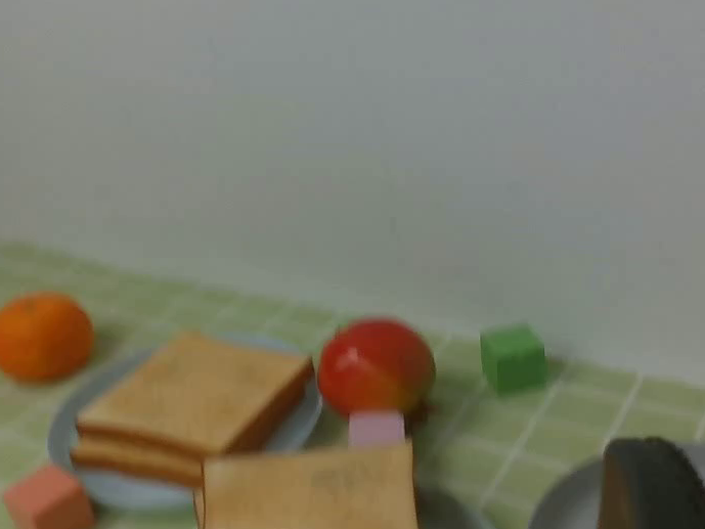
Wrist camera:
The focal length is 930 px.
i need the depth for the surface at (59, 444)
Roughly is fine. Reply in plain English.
In camera coordinates, the surface at (59, 444) has a depth of 25 inches.
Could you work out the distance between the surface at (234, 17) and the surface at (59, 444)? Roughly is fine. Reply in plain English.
From the surface at (234, 17) to the surface at (59, 444) it is 13 inches.
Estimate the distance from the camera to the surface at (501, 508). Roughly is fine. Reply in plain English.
Along the camera's viewing axis, the surface at (501, 508) is 22 inches out.
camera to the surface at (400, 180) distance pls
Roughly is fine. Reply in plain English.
The surface at (400, 180) appears at a camera distance of 26 inches.
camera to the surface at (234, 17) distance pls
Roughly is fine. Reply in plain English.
The camera sees the surface at (234, 17) at a depth of 26 inches.
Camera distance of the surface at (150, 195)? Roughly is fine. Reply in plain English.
The surface at (150, 195) appears at a camera distance of 32 inches.
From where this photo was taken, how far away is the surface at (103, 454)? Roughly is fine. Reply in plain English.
The surface at (103, 454) is at a depth of 24 inches.
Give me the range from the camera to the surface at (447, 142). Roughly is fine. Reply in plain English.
Seen from the camera, the surface at (447, 142) lies at a depth of 25 inches.
